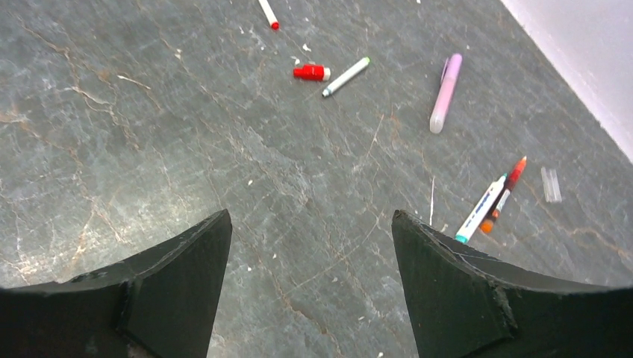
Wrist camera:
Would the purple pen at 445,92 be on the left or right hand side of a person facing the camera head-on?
left
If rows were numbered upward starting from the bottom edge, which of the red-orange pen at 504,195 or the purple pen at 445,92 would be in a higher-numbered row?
the purple pen
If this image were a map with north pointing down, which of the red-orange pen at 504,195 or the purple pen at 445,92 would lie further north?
the red-orange pen
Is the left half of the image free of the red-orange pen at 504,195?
yes
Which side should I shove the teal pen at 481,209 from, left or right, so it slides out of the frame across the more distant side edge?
right
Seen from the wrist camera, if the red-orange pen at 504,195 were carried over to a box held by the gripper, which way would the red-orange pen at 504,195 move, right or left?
left
